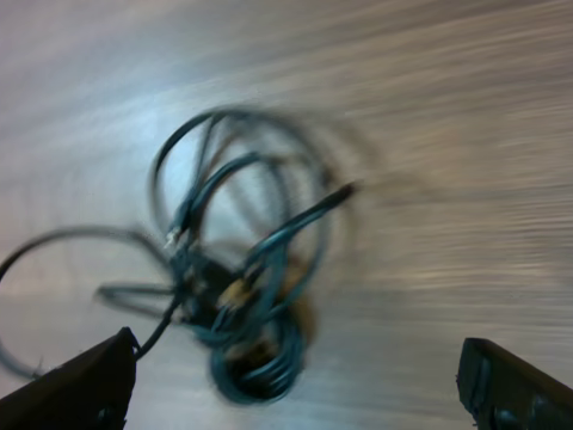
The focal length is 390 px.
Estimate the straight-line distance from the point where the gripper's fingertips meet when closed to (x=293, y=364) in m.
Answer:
0.181

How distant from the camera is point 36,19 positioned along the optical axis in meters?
0.326

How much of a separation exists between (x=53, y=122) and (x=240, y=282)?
0.710ft

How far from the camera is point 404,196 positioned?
22.9cm

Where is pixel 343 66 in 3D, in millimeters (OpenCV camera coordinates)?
(35, -90, 233)

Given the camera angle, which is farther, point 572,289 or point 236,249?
point 236,249

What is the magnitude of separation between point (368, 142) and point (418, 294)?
97 mm

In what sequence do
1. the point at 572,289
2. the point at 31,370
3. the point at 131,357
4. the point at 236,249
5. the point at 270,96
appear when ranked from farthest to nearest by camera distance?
the point at 31,370
the point at 236,249
the point at 270,96
the point at 572,289
the point at 131,357

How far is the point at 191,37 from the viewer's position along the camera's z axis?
10.68 inches

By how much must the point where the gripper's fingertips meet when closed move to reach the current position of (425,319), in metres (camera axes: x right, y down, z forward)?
(0.081, 0.029, 0.138)

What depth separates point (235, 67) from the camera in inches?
10.28

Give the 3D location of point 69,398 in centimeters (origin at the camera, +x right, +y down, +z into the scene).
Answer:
(-3.8, 3.3, 7.0)

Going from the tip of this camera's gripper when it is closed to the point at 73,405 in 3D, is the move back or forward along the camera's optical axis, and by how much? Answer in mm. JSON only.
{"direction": "back", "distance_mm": 24}

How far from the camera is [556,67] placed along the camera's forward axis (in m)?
0.191

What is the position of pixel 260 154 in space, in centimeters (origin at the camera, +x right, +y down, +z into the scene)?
(-1.7, -4.1, 26.2)

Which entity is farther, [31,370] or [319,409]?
[31,370]

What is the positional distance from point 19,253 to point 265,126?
0.276m

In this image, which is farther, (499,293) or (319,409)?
(319,409)

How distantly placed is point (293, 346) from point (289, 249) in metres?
0.066

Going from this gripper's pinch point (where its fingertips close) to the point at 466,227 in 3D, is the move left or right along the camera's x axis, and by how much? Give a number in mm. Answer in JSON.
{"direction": "right", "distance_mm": 99}

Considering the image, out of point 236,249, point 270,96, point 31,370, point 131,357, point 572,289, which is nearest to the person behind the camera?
point 131,357

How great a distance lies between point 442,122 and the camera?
0.216m

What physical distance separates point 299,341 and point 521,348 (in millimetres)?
135

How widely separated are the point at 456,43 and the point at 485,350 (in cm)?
18.3

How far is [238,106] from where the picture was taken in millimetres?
264

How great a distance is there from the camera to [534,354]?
8.33 inches

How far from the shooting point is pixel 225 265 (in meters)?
0.283
